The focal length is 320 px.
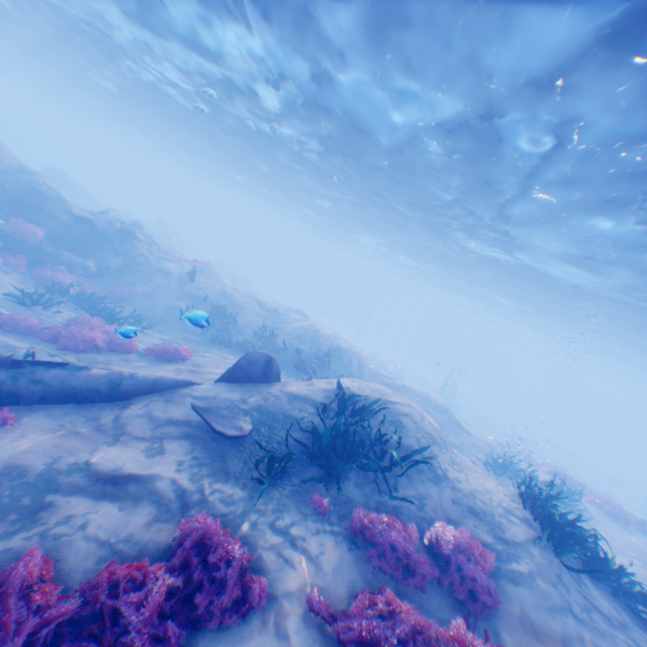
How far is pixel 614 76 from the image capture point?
766cm

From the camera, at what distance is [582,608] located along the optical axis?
227 inches

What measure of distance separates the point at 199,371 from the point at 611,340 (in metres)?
37.6

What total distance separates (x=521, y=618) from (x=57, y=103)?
6814cm

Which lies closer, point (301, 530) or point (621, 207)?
point (301, 530)

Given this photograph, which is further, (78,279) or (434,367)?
(434,367)

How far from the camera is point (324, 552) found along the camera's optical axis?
5.11 metres

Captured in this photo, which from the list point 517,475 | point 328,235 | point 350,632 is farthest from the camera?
point 328,235

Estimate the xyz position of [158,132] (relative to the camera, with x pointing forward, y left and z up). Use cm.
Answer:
(3469, 1772, 2043)

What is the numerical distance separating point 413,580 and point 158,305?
16.9m

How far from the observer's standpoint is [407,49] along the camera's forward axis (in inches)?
378

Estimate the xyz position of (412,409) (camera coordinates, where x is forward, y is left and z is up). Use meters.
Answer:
(9.23, -2.55, -2.47)

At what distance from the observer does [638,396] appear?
61.0 meters

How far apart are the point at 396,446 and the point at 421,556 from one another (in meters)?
2.56

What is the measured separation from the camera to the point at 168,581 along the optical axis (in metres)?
3.69

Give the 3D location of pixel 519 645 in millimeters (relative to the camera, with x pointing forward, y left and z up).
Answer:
(4934, -2983, -4910)

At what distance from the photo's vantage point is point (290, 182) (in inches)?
1158

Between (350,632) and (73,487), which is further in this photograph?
(73,487)

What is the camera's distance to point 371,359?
40.2 m

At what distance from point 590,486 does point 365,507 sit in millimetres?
29792

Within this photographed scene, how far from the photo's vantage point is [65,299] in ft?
46.3

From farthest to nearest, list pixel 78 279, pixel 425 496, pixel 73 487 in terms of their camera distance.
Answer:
pixel 78 279 > pixel 425 496 > pixel 73 487

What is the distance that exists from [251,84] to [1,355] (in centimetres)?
1565
